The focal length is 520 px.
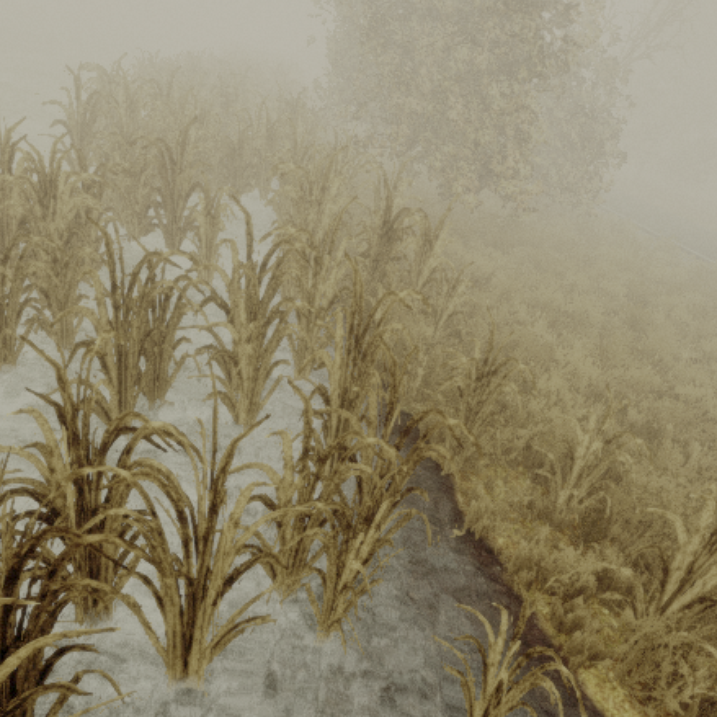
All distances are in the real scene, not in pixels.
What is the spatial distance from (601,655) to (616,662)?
0.24 m

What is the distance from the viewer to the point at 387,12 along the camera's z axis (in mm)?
11996

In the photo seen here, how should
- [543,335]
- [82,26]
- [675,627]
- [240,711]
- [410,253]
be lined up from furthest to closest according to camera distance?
[82,26] → [410,253] → [543,335] → [675,627] → [240,711]

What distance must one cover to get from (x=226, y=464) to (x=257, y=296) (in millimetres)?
2088

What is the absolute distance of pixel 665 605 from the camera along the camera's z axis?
3.27m

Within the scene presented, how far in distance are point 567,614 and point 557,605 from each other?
0.08 metres

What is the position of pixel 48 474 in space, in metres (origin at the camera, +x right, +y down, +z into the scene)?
(-1.45, 0.53, 2.56)

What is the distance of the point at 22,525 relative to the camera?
141 inches

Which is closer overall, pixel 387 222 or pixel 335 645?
pixel 335 645

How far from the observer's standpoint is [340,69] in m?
15.5

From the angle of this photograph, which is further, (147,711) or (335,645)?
(335,645)

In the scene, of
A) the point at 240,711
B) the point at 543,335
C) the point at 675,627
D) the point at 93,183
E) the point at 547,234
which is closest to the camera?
the point at 240,711

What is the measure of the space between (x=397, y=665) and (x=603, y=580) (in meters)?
1.69

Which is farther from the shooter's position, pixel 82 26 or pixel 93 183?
pixel 82 26

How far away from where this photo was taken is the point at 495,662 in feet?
8.98

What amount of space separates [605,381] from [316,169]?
471cm

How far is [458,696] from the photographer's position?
320 cm

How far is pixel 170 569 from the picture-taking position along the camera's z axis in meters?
2.45

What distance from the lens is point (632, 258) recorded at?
1252 centimetres

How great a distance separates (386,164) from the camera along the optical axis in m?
16.6

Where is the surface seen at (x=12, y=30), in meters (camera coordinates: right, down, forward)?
(-17.16, -16.38, 25.55)

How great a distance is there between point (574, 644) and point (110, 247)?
13.0 ft

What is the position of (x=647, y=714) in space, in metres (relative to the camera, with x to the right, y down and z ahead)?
(1.77, 2.16, 3.29)
